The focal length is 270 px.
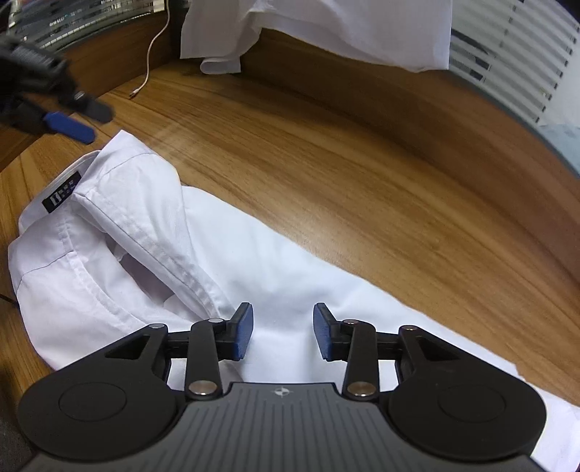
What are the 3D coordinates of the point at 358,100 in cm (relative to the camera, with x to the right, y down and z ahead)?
(11.1, -20.4, 32.5)

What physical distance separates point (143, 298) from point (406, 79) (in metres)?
0.365

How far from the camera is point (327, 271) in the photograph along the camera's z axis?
0.197 meters

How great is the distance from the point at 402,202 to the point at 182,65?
490 millimetres

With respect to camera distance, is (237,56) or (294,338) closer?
(294,338)

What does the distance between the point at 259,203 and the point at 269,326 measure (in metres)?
0.121

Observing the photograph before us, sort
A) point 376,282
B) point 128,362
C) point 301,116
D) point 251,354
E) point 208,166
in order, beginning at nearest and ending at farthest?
point 128,362, point 251,354, point 376,282, point 208,166, point 301,116

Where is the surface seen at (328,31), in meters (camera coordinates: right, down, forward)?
(0.057, -0.242, 0.228)

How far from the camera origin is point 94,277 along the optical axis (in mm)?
175

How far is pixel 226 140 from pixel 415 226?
234mm

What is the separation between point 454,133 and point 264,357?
0.331 meters

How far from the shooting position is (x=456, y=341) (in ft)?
0.588

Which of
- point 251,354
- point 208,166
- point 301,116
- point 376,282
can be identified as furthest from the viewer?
point 301,116

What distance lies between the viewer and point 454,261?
23.2 cm

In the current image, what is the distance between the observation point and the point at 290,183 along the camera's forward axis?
0.267 m

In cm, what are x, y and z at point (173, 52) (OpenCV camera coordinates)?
(-22.4, -41.6, 43.4)

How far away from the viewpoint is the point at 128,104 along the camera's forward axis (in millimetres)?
349

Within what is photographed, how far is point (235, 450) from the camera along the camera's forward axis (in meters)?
0.038

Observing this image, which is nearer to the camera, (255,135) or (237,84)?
(255,135)

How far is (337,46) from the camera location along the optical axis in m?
0.244

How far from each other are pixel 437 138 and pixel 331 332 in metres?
0.318

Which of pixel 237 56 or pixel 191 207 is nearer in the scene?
pixel 191 207

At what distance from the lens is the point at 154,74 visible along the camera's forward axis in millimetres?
412
